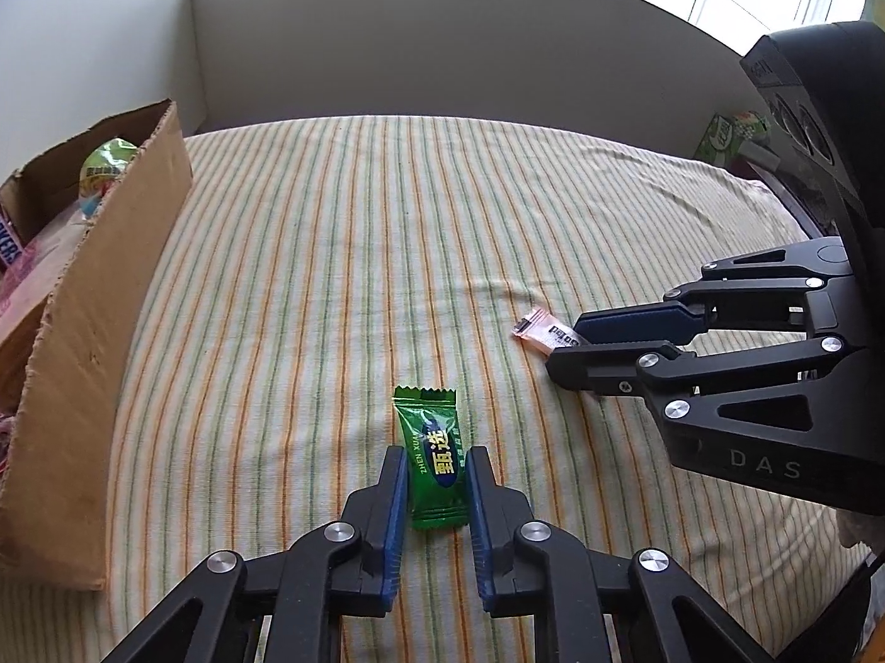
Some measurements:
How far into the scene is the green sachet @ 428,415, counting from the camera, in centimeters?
Maybe 12.1 cm.
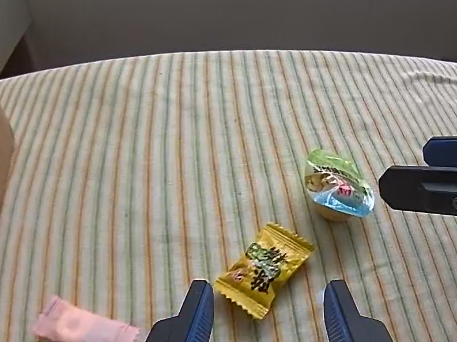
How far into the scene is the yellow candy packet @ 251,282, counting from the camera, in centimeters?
Maybe 15.0 cm.
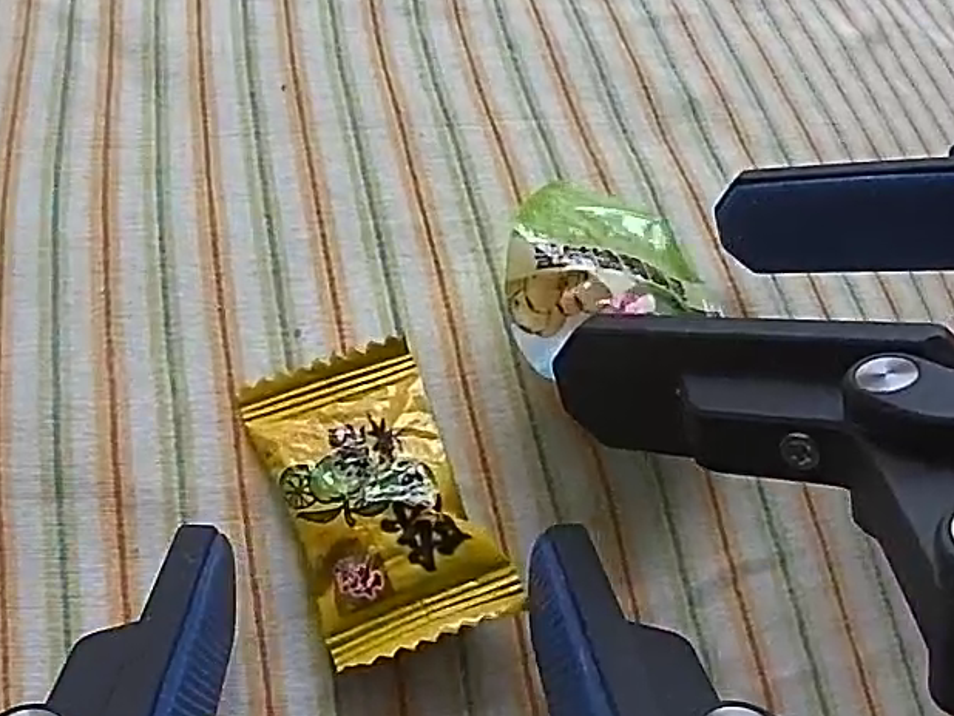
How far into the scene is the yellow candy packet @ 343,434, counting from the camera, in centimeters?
Maybe 13.5 cm.
